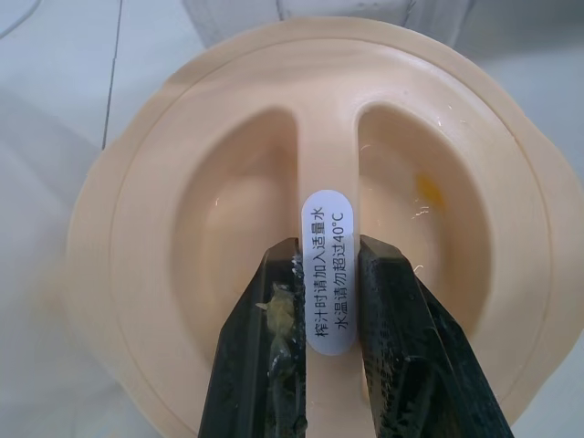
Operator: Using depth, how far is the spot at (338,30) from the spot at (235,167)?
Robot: The direct distance between the spot at (338,30) and the spot at (235,167) works out to 5.5 centimetres.
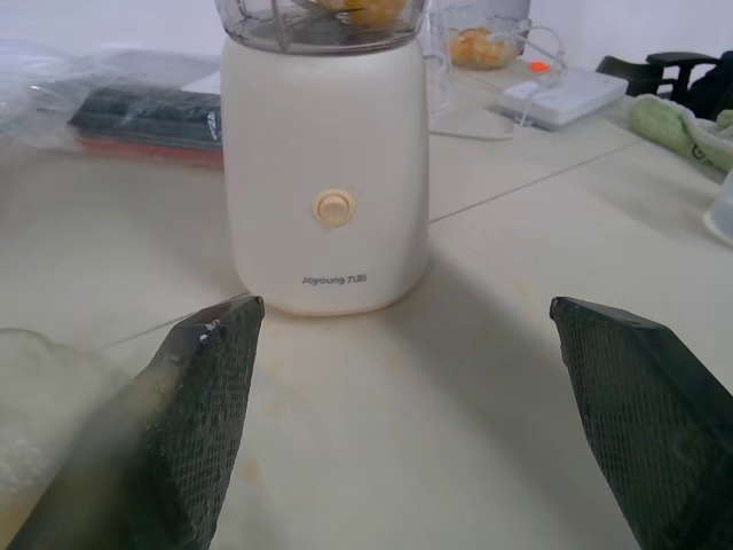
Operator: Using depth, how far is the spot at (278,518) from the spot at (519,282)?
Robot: The direct distance between the spot at (278,518) and the spot at (519,282) works out to 21.9 centimetres.
